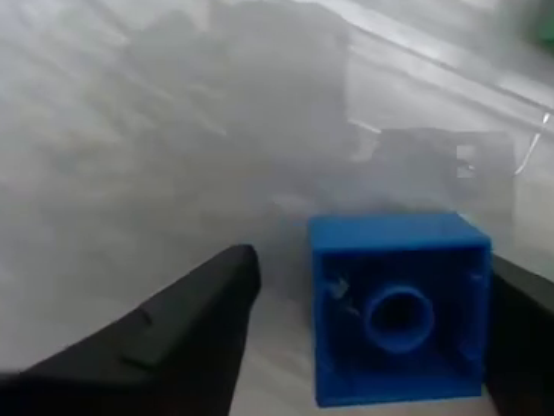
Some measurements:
Which sits closer to the camera, the surface at (x=216, y=214) or the surface at (x=358, y=403), in this frame? -> The surface at (x=358, y=403)
Along the viewing direction, how far away is the surface at (x=234, y=266)? -> Roughly 93 millimetres
In this image, is the surface at (x=284, y=258) over 200 millimetres away from the camera? Answer yes or no. -> No
Give me the range from the camera to the surface at (x=147, y=56). -> Roughly 98 millimetres
What is the depth value of the surface at (x=229, y=348)? -> Roughly 88 millimetres
